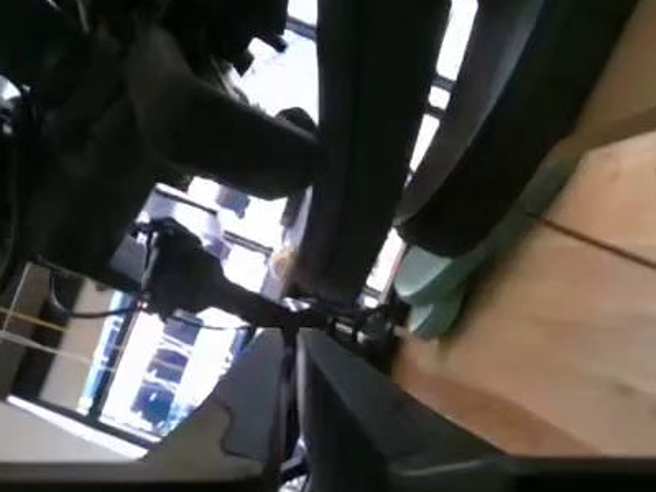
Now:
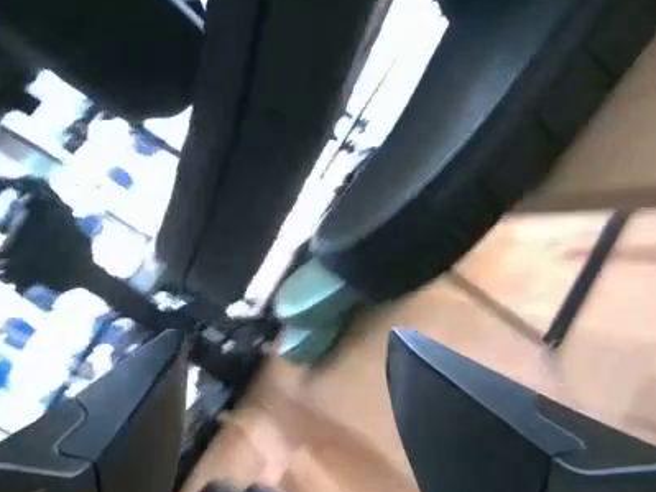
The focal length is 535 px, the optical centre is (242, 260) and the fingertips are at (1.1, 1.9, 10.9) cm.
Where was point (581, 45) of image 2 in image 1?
[576, 6]
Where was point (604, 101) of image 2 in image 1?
[617, 40]
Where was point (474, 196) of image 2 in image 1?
[518, 146]
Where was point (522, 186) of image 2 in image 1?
[562, 131]
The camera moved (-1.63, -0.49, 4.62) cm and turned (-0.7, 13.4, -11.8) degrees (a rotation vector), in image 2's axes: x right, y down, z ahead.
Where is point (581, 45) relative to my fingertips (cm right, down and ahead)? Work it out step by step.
Match in image 1: (576, 6)
Lens distortion: small
Without the rotation = (576, 6) rotated by (0.7, -13.4, 11.8) degrees = (462, 81)
Disparity in x = 462 - 581 = -119 px
Pixels from centre = 462 - 242 = 220 px
Depth = (focal length × move right - pixels from centre × move ahead) / disparity = (535 × (-1.63) - 220 × 4.62) / (-119) = (-872.05 - 1016.4) / (-119) = -1888.45 / (-119) = 15.9 cm
Right of the camera ≈ 10.2 cm
Down from the camera ≈ -6.5 cm
From the fingertips = (right, down, depth) - fingertips = (10.2, -6.5, 15.9) - (1.1, 1.9, 10.9) = (9.1, -8.4, 5.0) cm
Is that point where the fingertips would close? no
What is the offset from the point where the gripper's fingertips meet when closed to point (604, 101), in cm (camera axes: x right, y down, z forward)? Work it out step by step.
Match in image 1: (617, 40)
Lens distortion: small
Without the rotation = (617, 40) rotated by (0.7, -13.4, 11.8) degrees = (487, 120)
Disparity in x = 487 - 604 = -117 px
Pixels from centre = 487 - 242 = 245 px
Depth = (focal length × move right - pixels from centre × move ahead) / disparity = (535 × (-1.63) - 245 × 4.62) / (-117) = (-872.05 - 1131.9) / (-117) = -2003.95 / (-117) = 17.1 cm
Right of the camera ≈ 11.7 cm
Down from the camera ≈ -5.2 cm
From the fingertips = (right, down, depth) - fingertips = (11.7, -5.2, 17.1) - (1.1, 1.9, 10.9) = (10.6, -7.1, 6.2) cm
Is that point where the fingertips would close? no
